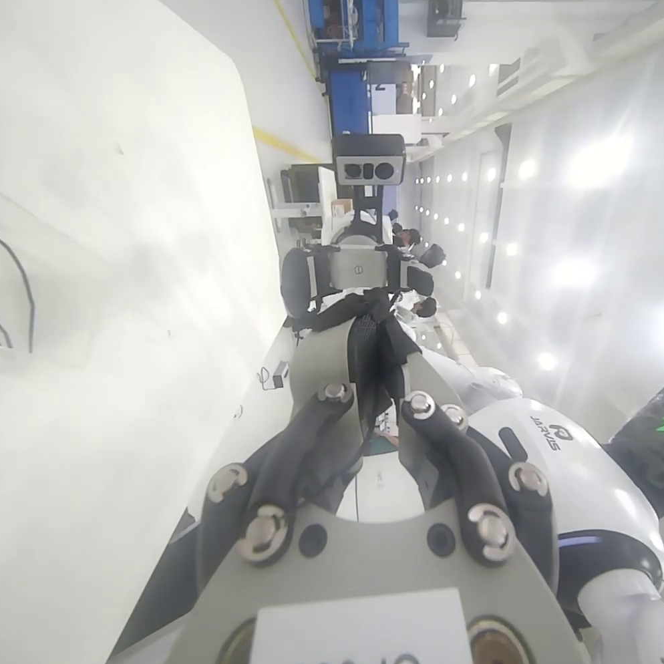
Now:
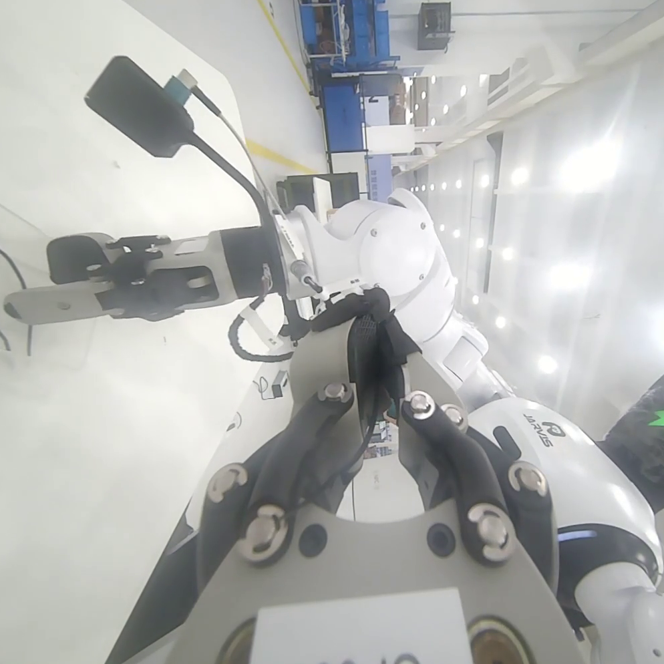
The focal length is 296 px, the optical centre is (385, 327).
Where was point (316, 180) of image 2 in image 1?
[321, 170]
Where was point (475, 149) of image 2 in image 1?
[482, 141]
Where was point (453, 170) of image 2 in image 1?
[460, 162]
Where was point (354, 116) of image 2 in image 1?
[360, 104]
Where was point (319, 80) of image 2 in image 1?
[326, 66]
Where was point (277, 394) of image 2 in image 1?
[278, 385]
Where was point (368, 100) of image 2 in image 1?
[375, 88]
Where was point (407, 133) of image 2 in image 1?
[413, 123]
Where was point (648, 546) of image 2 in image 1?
[653, 552]
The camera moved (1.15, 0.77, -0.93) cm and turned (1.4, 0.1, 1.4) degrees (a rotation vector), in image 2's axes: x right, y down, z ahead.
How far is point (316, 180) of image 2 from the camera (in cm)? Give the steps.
In image 1: (321, 170)
Lens distortion: small
With the camera's turn undone = (321, 170) rotated by (-1.4, -0.1, -1.4) degrees = (318, 181)
Disparity in x = 318 - 316 = 2 px, too small to triangulate
Estimated depth ≈ 212.7 cm
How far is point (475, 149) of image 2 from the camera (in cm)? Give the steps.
In image 1: (482, 141)
Lens distortion: small
With the camera's turn undone = (482, 141) rotated by (-1.4, -0.1, -1.4) degrees = (476, 149)
Disparity in x = 476 - 475 = 1 px, too small to triangulate
Estimated depth ≈ 603.3 cm
